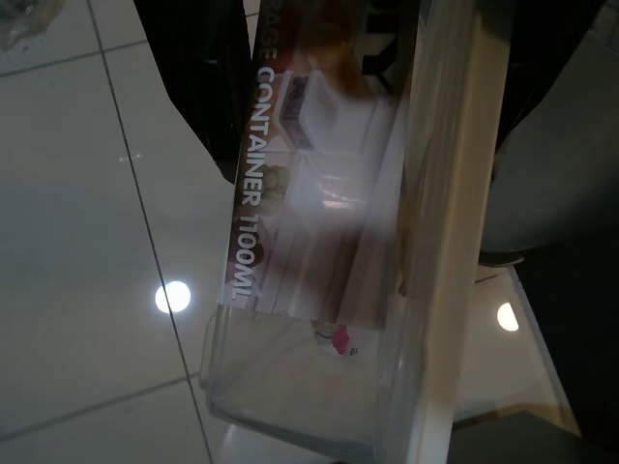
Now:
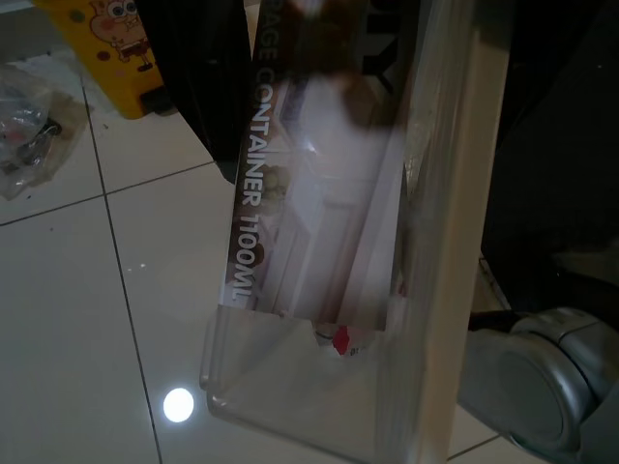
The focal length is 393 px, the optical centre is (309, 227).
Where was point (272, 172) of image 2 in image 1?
moved
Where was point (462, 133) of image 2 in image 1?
on the gripper
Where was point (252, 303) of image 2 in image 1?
moved
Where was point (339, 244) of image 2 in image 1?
moved
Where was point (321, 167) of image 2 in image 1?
moved
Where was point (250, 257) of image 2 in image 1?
moved
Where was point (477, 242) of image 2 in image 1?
on the gripper
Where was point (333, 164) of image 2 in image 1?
moved
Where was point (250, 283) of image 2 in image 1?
moved
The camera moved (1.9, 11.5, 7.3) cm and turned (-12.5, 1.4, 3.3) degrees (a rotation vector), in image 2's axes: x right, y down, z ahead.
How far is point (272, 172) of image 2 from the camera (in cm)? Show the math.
Match in image 1: it moved, so can't triangulate
Depth ≈ 8.5 cm
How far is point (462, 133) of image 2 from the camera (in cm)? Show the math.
Match in image 1: it moves with the camera, so can't triangulate
Depth ≈ 6.3 cm
